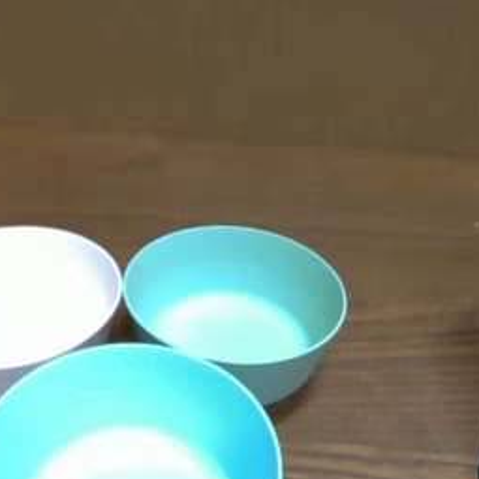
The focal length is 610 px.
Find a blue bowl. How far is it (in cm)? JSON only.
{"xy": [123, 464], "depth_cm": 27.7}
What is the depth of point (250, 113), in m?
0.61
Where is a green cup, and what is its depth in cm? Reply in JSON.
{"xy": [235, 295], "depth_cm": 38.6}
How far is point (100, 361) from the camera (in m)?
0.28
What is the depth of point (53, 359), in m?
0.27
